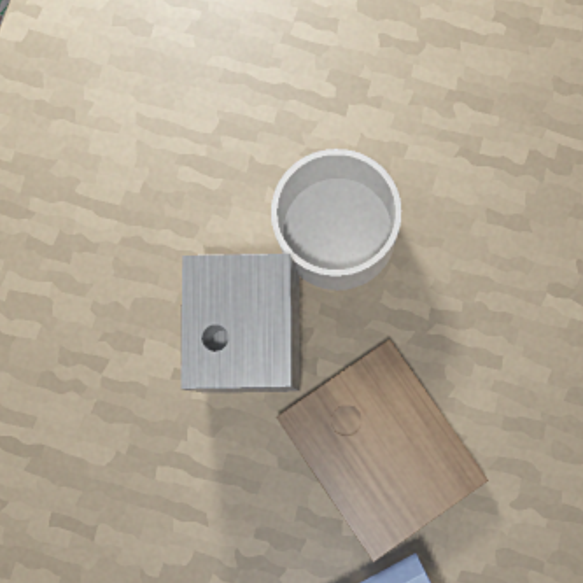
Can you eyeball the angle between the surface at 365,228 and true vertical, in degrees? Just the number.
90
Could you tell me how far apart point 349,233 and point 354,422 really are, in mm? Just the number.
150
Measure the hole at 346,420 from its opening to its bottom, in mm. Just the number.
4
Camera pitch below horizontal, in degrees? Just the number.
78
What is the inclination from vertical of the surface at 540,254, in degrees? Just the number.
90
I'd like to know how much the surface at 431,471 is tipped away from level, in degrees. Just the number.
0
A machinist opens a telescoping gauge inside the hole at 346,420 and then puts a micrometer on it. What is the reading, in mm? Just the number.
24
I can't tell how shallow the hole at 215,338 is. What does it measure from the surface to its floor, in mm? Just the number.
31
